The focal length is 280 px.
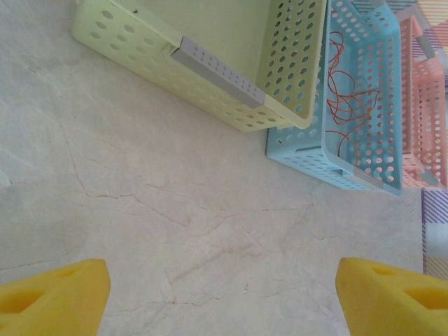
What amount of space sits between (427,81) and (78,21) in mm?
738

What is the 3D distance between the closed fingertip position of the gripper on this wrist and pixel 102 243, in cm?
15.0

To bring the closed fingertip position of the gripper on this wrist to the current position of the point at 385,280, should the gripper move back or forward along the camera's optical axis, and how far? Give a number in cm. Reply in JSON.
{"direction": "back", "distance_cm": 2.0}

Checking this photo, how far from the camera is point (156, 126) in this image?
24.8 cm

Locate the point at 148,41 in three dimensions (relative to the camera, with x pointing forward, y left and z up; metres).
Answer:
(0.186, 0.048, 0.086)

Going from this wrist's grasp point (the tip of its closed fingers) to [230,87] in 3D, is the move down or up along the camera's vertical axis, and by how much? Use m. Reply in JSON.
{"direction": "up", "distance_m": 0.096}

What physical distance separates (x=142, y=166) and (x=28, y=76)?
0.338 ft

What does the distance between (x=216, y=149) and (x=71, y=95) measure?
141mm

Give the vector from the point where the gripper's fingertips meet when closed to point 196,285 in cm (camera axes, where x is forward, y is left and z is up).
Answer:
(16.6, 2.3, -7.5)

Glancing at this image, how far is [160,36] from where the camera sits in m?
0.167

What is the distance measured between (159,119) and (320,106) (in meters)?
0.161

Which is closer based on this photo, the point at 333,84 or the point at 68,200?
the point at 68,200

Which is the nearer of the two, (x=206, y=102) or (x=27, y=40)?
(x=27, y=40)

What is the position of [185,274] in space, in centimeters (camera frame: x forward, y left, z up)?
(25.2, 3.2, -9.7)

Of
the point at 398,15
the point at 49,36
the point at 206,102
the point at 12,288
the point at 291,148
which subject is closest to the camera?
the point at 12,288

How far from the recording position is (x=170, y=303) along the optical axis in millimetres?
240

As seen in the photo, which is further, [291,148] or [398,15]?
[398,15]

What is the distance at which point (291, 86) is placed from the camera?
11.32 inches

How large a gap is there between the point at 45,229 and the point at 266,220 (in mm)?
225

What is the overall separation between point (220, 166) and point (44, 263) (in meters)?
0.174

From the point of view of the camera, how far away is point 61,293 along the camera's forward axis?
0.223 ft

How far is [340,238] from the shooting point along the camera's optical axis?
1.404ft

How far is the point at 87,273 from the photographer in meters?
0.080

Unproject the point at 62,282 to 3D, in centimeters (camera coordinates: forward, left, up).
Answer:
(7.3, 4.2, -3.0)

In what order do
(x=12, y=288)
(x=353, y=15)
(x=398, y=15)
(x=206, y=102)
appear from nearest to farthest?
(x=12, y=288) < (x=206, y=102) < (x=353, y=15) < (x=398, y=15)

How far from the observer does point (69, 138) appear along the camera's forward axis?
20.2 cm

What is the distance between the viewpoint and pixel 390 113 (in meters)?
0.424
